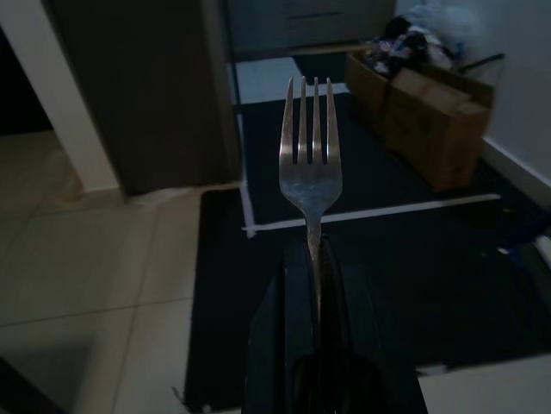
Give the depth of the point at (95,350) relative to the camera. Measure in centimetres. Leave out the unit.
95.0
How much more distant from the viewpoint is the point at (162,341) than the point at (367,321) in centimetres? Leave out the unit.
88.3
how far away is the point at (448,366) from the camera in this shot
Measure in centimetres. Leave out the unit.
84.8
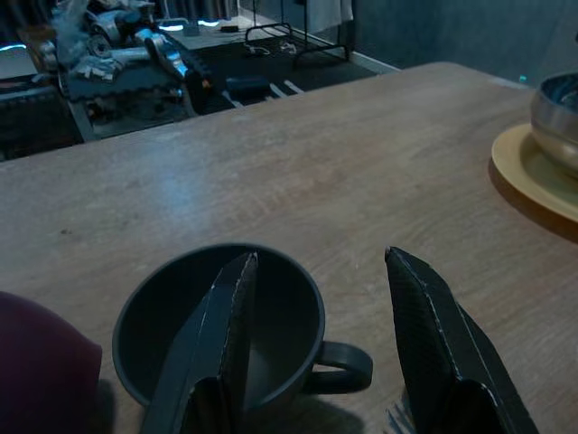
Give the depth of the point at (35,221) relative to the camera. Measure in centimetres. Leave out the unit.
32.1
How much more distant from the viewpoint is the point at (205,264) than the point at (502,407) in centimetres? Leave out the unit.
14.4
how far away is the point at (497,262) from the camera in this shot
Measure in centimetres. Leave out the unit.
26.9
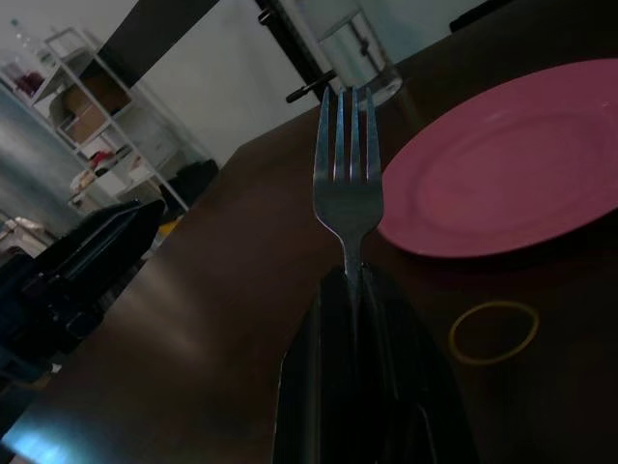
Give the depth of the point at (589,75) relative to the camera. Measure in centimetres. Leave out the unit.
28.6
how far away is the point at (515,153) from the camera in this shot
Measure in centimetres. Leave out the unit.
29.1
